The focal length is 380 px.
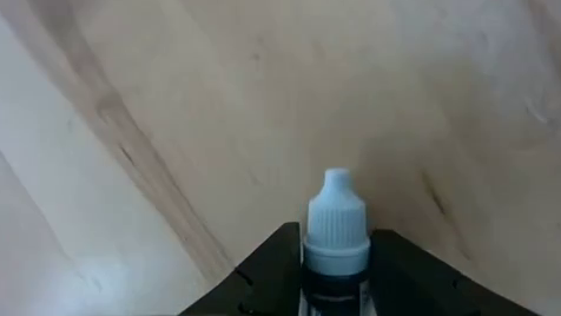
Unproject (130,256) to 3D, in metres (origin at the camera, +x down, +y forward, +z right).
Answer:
(0.032, 0.124, -0.048)

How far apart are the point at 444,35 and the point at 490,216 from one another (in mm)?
45

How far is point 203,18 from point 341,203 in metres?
0.061

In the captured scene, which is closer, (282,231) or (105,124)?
(282,231)

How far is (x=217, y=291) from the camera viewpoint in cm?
6.7

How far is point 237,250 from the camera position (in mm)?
112

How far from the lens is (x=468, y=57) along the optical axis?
0.087m

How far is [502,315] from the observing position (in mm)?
57

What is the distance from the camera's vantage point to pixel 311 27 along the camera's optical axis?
0.318ft

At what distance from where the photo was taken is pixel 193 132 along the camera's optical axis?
0.364ft

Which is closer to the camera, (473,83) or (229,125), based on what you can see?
(473,83)

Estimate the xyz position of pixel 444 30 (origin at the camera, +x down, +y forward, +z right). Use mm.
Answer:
(-30, 88, 38)

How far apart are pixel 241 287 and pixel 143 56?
7.5cm

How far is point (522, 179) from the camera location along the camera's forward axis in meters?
0.087

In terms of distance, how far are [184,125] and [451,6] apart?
0.249 ft

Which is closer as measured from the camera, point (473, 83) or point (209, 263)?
point (473, 83)

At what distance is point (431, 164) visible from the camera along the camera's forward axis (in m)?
0.093

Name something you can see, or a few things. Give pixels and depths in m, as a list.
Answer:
- small dark food coloring vial (336, 255): 0.089 m
